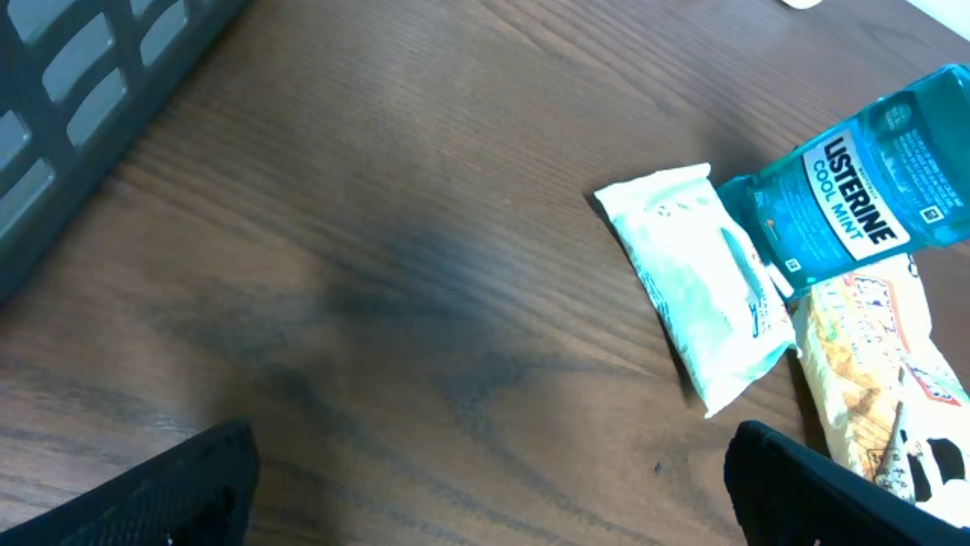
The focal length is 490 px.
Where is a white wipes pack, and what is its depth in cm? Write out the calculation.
Position in the image: (691, 252)
Endpoints: (652, 174), (754, 379)
Apparent size = √((754 − 652)² + (379 − 174)²) = 229 px
Actual size ≈ 11.5 cm
Distance from the camera = focal length × actual size / apparent size = 490 × 11.5 / 229 = 24.6 cm
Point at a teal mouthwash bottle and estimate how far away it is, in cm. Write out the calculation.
Position in the image: (860, 197)
Endpoints: (840, 124), (903, 250)
Apparent size = √((903 − 840)² + (250 − 124)²) = 141 px
Actual size ≈ 6.4 cm
Distance from the camera = focal length × actual size / apparent size = 490 × 6.4 / 141 = 22.2 cm
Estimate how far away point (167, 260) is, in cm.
17.8
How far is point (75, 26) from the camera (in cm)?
12.0
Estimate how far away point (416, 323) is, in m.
0.207
